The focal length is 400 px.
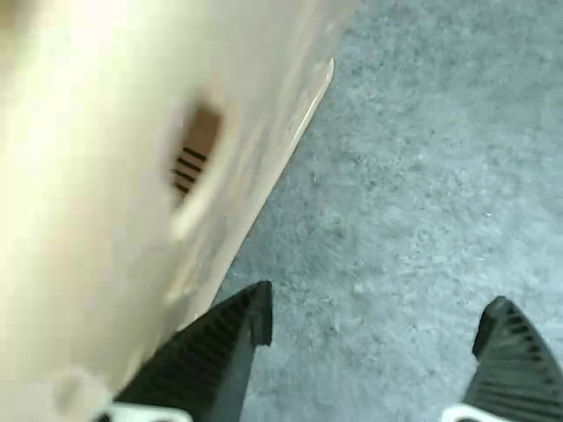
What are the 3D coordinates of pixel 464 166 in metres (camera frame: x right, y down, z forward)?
(0.076, -0.019, 0.176)

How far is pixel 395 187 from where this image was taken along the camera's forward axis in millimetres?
173

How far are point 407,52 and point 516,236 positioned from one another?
0.096 m

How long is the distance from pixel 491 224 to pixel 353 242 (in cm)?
6.0

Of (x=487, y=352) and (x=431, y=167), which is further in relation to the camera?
(x=431, y=167)

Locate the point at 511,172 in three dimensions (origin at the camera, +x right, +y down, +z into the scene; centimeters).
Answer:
(9.7, -1.7, 17.6)

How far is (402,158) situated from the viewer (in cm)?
17.6

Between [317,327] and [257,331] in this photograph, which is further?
[317,327]

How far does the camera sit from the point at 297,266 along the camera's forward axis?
0.540 ft

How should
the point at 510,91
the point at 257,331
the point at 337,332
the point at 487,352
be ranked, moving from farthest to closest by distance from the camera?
the point at 510,91, the point at 337,332, the point at 257,331, the point at 487,352

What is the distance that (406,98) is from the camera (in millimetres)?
182

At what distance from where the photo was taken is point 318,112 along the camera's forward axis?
0.179 metres

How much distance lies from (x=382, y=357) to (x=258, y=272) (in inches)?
2.36

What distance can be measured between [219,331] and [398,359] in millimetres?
90

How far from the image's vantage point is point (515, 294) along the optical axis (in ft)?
0.545

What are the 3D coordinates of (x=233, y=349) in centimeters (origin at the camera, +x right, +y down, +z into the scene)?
(-1.4, 3.3, 9.4)

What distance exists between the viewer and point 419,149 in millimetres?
177

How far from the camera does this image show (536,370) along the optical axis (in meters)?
0.084

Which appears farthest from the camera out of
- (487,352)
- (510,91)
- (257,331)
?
(510,91)

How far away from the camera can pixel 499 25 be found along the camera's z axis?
0.191m

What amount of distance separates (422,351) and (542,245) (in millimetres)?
69

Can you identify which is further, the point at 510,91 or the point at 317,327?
the point at 510,91
